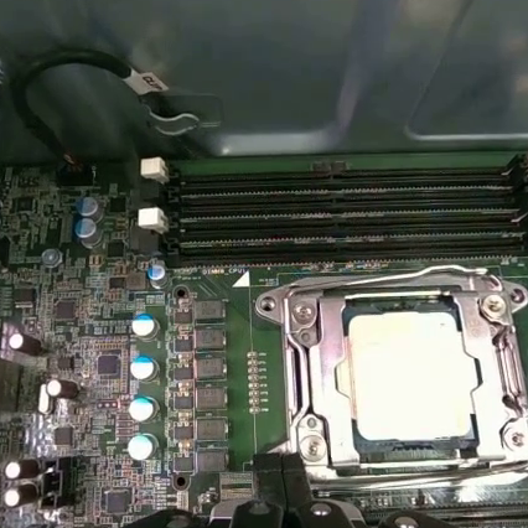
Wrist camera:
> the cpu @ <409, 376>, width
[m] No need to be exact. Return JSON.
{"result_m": 0.05}
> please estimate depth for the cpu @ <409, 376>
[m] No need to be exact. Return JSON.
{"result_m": 0.17}
